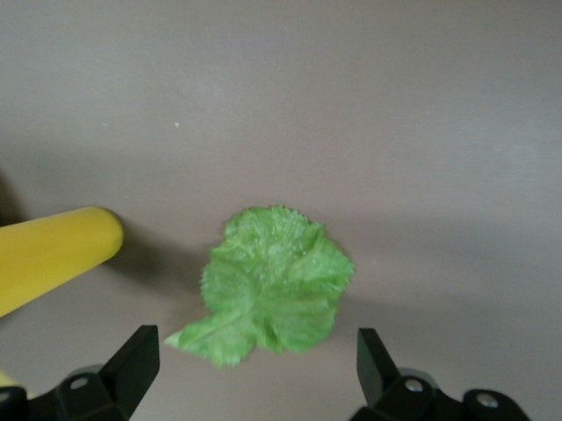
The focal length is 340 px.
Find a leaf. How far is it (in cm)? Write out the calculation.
Location: (276, 278)
Edges: (234, 364), (306, 218)
Size in the image = √((306 − 234)² + (364 − 218)²) = 163 px
True size ≈ 14.3 cm
Distance from the camera = focal length × true size / size in the image = 340 × 14.3 / 163 = 29.8 cm
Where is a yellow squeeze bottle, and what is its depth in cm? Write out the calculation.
Location: (46, 252)
Edges: (34, 220), (66, 281)
Size in the image = √((66 − 34)² + (281 − 220)²) = 69 px
True size ≈ 4.4 cm
Distance from the camera = focal length × true size / size in the image = 340 × 4.4 / 69 = 21.7 cm
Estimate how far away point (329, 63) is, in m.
0.256
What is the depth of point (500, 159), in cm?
26.2
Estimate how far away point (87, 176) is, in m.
0.282
